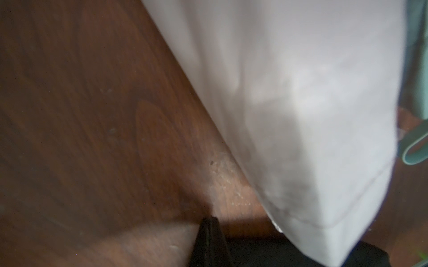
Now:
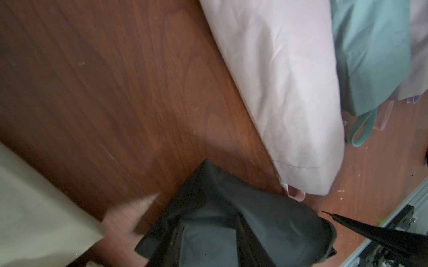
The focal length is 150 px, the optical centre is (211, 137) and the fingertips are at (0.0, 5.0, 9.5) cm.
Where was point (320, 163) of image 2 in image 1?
[329, 220]
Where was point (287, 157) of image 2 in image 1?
[265, 190]
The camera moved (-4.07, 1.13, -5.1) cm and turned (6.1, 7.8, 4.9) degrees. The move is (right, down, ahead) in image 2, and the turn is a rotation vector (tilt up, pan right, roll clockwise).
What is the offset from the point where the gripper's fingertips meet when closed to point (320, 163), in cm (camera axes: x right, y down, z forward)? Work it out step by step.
In image 1: (329, 220)
Lens distortion: small
Corrected for the turn = (329, 220) rotated by (-6.1, -7.8, -4.9) degrees = (312, 223)
Disparity in y = 223 − 163 = 60 px
Pixels from centre = 223 − 137 = 86 px
Depth = (focal length × move down − pixels from centre × move ahead) / disparity = (150 × 1.13 − 86 × (-5.1)) / 60 = (169.5 − (-438.6)) / 60 = 608.1 / 60 = 10.1 cm
Right of the camera ≈ 7.4 cm
Down from the camera ≈ 1.6 cm
From the fingertips = (right, down, depth) − fingertips = (7.4, 1.6, 10.1) − (0.0, 5.0, 9.5) = (7.4, -3.4, 0.6) cm
Would the fingertips close on that exact spot? no
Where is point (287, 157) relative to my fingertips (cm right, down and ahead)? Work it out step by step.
In image 1: (265, 190)
Lens distortion: small
Corrected for the turn = (265, 190) rotated by (-6.1, -7.8, -4.9) degrees = (250, 202)
Disparity in y = 202 − 157 = 45 px
Pixels from centre = 202 − 137 = 65 px
Depth = (focal length × move down − pixels from centre × move ahead) / disparity = (150 × 1.13 − 65 × (-5.1)) / 45 = (169.5 − (-331.5)) / 45 = 501 / 45 = 11.1 cm
Right of the camera = (x − centre x) × depth / focal length = (287 − 211) × 11.1 / 150 = 5.6 cm
Down from the camera = (y − centre y) × depth / focal length = (157 − 137) × 11.1 / 150 = 1.5 cm
From the fingertips = (right, down, depth) − fingertips = (5.6, 1.5, 11.1) − (0.0, 5.0, 9.5) = (5.6, -3.5, 1.6) cm
Would the fingertips close on that exact spot? no
